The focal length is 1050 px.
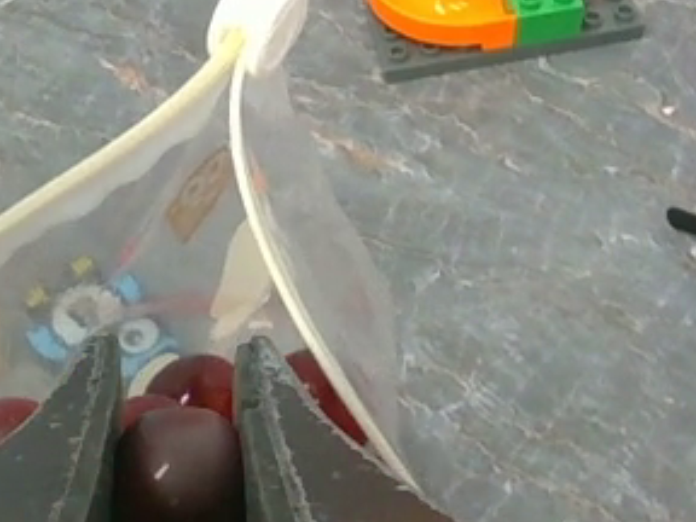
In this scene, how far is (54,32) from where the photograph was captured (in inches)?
22.32

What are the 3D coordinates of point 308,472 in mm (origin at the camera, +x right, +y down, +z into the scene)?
(-4, 19, 95)

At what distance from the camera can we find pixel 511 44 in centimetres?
52.6

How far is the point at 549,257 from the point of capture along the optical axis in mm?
465

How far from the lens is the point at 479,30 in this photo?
1.699 feet

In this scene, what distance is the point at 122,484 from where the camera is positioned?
0.11 m

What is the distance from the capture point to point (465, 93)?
522 mm

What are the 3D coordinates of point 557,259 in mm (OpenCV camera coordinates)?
(87, -1, 464)

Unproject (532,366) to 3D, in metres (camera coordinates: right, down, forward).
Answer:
(0.072, 0.042, 0.435)

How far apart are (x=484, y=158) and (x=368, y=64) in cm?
8.4

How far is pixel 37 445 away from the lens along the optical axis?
98 mm

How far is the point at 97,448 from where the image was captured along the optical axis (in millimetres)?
99

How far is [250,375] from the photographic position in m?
0.13
